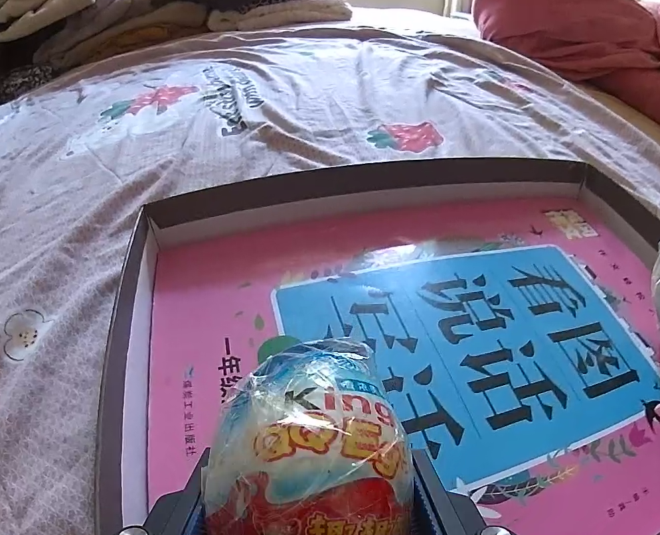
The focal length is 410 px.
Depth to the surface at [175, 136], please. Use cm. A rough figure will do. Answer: 33 cm
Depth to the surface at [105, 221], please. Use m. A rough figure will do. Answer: 0.24 m
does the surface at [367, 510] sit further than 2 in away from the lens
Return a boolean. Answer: true
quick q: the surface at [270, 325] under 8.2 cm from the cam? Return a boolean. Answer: false
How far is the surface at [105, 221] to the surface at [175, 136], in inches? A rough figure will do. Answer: 5 in
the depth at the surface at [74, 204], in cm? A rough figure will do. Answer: 26 cm
